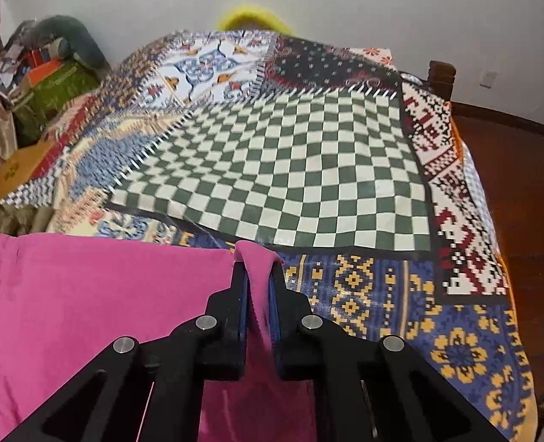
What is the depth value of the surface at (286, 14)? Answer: Its depth is about 899mm.
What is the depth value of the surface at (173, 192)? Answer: Its depth is about 210mm.
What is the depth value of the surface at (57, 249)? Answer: Its depth is about 181mm.
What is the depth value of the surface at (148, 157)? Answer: Its depth is about 245mm.
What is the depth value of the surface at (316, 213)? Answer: Its depth is about 200mm.
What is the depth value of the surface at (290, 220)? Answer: Its depth is about 203mm.
